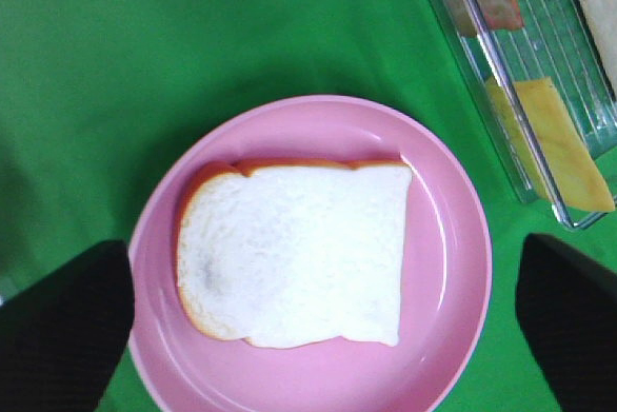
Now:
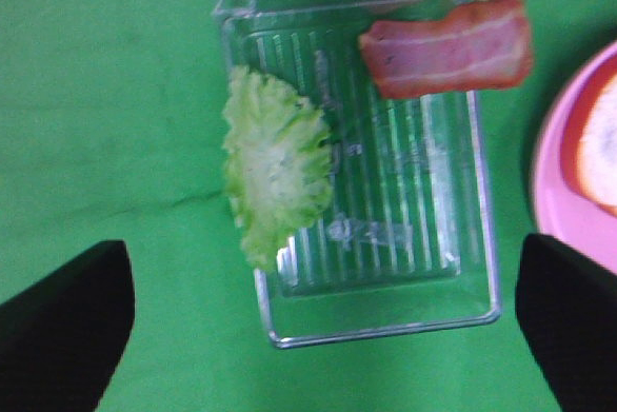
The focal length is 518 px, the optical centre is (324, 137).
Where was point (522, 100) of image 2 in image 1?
hidden
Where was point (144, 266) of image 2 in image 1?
out of view
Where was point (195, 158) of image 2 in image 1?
out of view
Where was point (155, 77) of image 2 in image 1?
out of view
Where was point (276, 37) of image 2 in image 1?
out of view
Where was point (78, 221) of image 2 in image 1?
out of view
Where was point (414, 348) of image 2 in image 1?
out of view
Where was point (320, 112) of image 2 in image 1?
out of view
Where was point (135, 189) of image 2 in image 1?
out of view
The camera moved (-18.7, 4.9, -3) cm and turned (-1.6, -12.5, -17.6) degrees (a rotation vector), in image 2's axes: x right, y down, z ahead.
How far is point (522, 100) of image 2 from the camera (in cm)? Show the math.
Same point in image 1: hidden, so can't triangulate
Estimated depth ≈ 33.1 cm
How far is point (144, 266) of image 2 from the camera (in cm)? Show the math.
Same point in image 1: out of view, so can't triangulate
Estimated depth ≈ 33.2 cm
